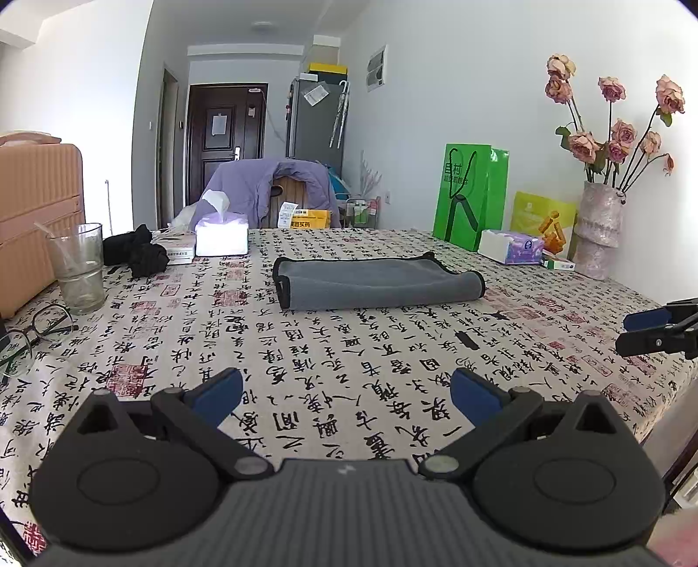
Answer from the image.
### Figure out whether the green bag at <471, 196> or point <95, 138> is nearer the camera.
the green bag at <471, 196>

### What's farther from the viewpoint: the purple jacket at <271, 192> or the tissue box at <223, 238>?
the purple jacket

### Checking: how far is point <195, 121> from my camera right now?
153.5 inches

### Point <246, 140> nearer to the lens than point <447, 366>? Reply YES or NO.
NO

